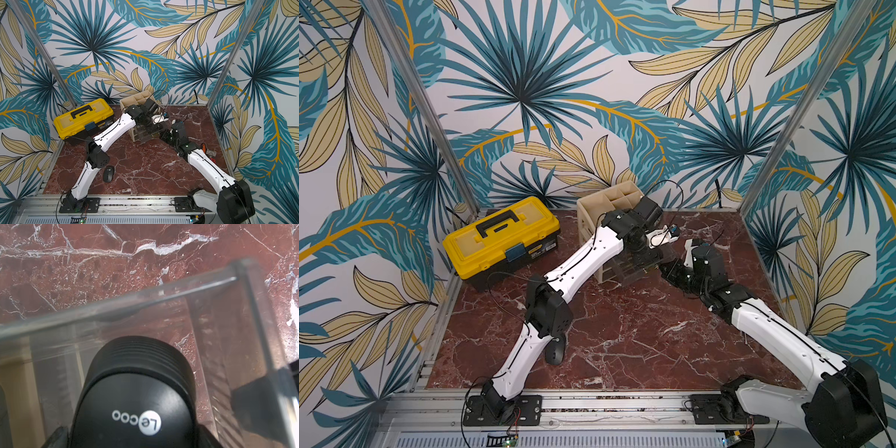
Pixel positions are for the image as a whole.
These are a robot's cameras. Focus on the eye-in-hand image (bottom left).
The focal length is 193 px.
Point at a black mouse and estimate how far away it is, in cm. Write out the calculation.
Pixel: (131, 391)
Opposite edges: (74, 416), (195, 417)
Apparent size = √((195 − 74)² + (417 − 416)²) = 121 px
Actual size ≈ 5.4 cm
Distance from the camera = focal length × actual size / apparent size = 193 × 5.4 / 121 = 8.6 cm
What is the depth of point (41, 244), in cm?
31.1
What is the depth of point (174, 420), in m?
0.082
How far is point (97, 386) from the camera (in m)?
0.087
